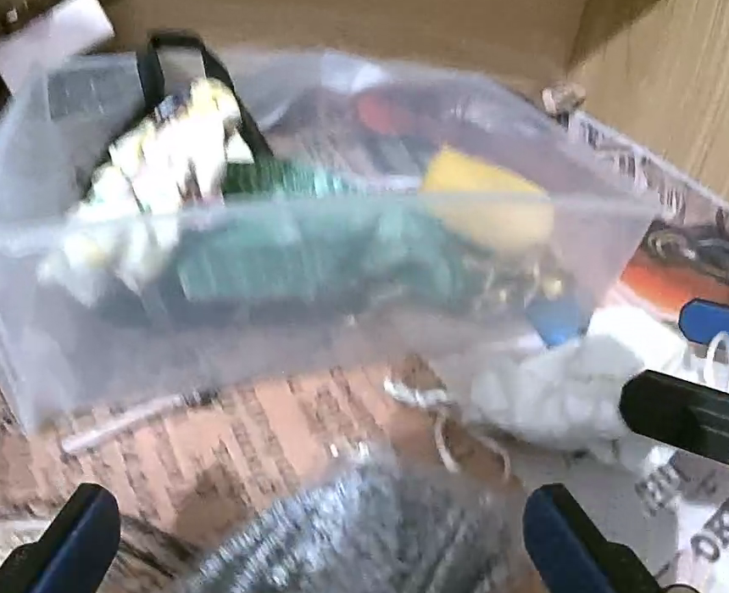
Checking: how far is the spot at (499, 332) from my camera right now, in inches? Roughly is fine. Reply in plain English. The distance from the camera to the spot at (499, 332) is 8 in.
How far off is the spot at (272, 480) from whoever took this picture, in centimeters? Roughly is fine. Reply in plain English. The depth of the spot at (272, 480) is 15 cm.
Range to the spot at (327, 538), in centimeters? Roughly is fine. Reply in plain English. The z-distance from the camera to the spot at (327, 538) is 12 cm.
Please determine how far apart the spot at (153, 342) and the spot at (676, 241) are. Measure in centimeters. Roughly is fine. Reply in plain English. The 3D distance between the spot at (153, 342) and the spot at (676, 241) comes to 39 cm.
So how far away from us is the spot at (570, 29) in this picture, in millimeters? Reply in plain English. In this image, the depth of the spot at (570, 29) is roughly 453 mm.
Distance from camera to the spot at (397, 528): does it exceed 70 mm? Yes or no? yes
